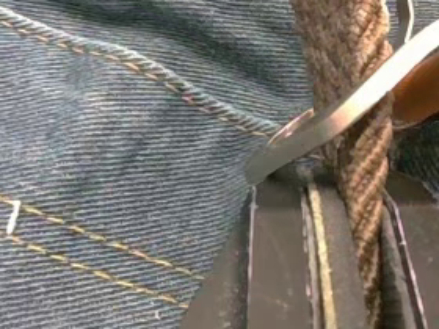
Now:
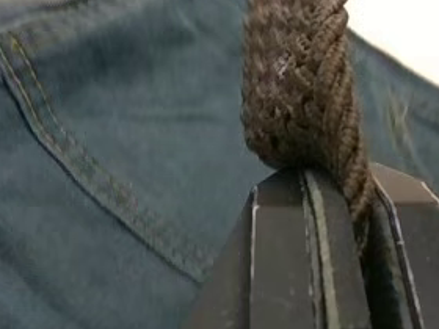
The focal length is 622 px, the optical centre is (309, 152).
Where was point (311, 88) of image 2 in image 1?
moved
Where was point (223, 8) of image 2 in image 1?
out of view
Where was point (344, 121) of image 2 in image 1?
moved
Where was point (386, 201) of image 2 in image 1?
on the gripper
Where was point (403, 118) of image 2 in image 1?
out of view
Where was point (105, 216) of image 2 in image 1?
out of view
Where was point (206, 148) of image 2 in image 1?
out of view
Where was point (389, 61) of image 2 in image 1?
out of view
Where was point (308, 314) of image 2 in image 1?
on the gripper
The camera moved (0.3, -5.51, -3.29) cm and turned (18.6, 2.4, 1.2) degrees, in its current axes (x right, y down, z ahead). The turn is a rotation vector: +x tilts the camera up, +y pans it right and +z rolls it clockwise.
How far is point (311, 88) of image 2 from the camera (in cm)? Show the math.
Match in image 1: it moved, so can't triangulate
Estimated depth ≈ 7.7 cm
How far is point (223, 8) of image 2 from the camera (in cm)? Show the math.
Match in image 1: out of view, so can't triangulate
Estimated depth ≈ 27.7 cm
